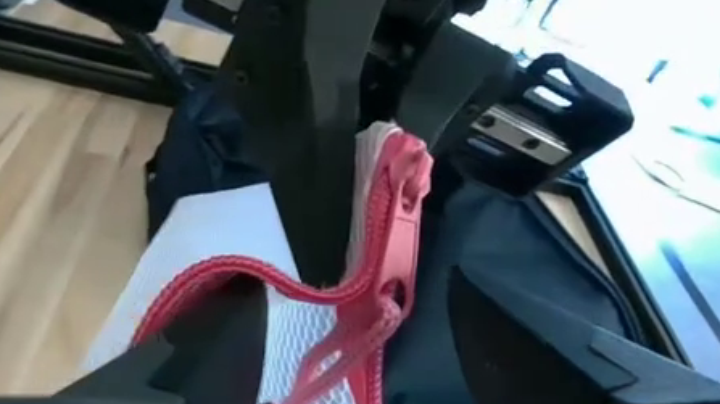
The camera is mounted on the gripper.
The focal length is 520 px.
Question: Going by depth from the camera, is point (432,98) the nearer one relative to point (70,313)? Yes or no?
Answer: yes

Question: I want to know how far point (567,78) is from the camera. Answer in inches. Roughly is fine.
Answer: 7 inches

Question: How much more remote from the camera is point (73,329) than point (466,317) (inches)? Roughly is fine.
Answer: 10 inches

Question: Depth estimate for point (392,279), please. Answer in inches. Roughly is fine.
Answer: 4 inches

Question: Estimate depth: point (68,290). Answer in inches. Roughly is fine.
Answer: 15 inches

